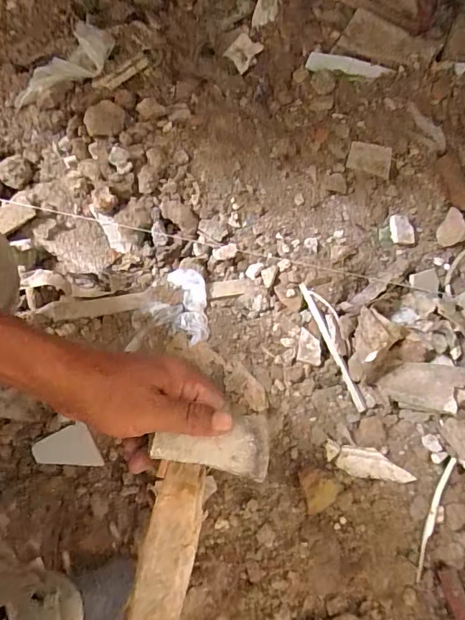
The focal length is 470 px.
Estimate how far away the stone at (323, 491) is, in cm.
50.5
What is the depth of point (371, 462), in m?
0.502
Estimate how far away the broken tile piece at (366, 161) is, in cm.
62.1
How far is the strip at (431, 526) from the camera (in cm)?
50.8
